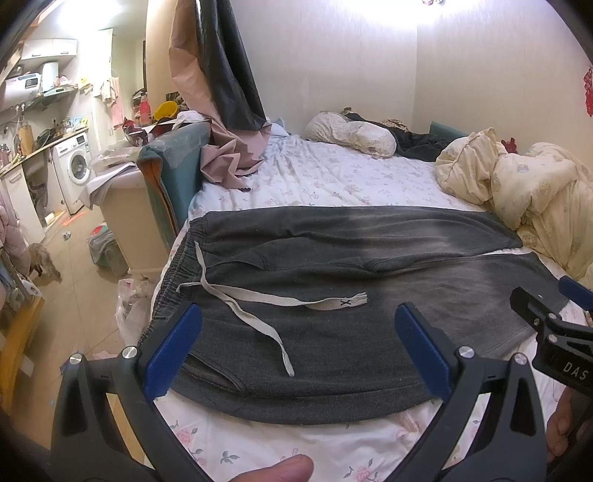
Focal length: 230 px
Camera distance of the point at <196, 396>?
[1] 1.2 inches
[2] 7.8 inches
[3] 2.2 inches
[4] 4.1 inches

[2] 7.8 inches

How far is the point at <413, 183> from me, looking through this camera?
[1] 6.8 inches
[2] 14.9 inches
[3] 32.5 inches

[3] 32.5 inches

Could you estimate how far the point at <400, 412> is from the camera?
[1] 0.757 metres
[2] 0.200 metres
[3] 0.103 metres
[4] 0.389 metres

[2] 0.200 metres

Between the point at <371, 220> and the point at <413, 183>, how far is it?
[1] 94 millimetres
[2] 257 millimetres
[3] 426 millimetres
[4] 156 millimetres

[3] 426 millimetres

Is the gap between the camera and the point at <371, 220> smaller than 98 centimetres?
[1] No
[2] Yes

[2] Yes

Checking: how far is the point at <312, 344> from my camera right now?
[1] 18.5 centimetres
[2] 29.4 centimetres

[2] 29.4 centimetres

